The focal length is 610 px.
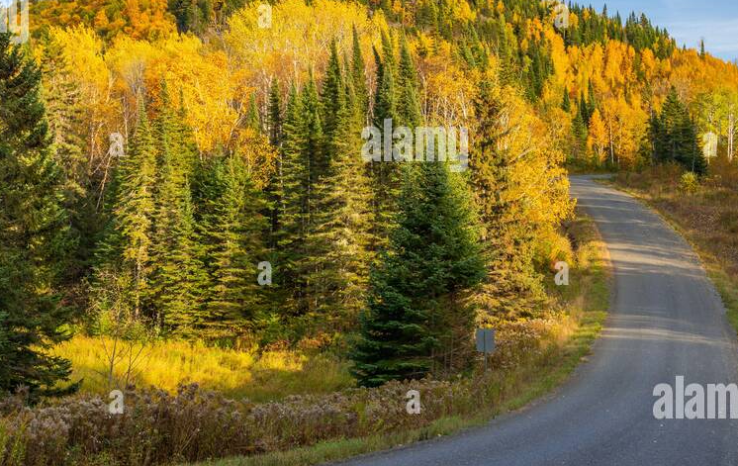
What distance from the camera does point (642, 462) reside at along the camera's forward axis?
36.6 ft

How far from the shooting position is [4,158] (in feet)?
69.4

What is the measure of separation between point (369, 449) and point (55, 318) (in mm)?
16204

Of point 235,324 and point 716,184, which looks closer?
point 235,324

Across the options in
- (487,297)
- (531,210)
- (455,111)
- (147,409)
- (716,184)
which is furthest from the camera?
(716,184)

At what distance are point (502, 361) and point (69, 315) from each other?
16.7 meters

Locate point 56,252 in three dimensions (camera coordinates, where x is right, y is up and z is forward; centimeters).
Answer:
(-1192, -69, 2455)

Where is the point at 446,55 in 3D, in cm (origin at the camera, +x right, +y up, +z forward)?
(903, 2036, 6816)

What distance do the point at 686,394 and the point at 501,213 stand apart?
38.3 feet

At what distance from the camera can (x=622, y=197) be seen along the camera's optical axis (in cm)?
6510

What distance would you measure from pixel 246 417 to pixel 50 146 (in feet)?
65.4

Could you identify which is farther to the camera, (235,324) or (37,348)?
(235,324)

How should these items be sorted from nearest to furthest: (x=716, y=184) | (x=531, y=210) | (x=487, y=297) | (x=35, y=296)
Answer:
1. (x=35, y=296)
2. (x=487, y=297)
3. (x=531, y=210)
4. (x=716, y=184)

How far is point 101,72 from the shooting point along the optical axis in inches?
2412

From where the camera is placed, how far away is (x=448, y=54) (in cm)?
6826

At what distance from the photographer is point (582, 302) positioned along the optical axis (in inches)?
1264

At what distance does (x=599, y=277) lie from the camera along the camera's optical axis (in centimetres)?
3739

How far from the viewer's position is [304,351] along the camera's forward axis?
34.7m

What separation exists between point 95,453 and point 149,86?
2303 inches

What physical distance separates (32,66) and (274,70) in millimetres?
41369

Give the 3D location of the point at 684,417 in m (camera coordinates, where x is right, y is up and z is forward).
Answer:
(7.87, -4.56, 14.92)

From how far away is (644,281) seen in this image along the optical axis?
3567 centimetres
